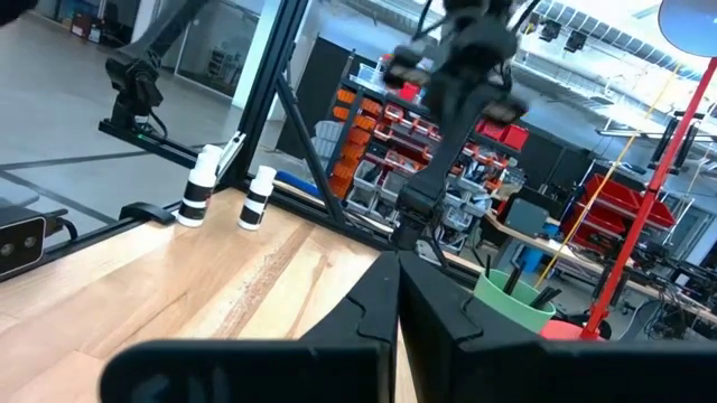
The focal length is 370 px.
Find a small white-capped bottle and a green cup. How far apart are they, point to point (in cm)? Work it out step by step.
Small white-capped bottle: pixel (203, 175), depth ≈ 47.6 cm
Green cup: pixel (511, 306), depth ≈ 37.3 cm
Offset across the image ≈ 38.8 cm
Depth offset = 47.6 - 37.3 = 10.3 cm
Total distance = sqrt(offset across the image^2 + depth offset^2) = sqrt(38.8^2 + 10.3^2) = 40.1 cm
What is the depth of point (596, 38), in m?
3.873
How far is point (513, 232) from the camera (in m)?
2.124
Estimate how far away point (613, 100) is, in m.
4.120
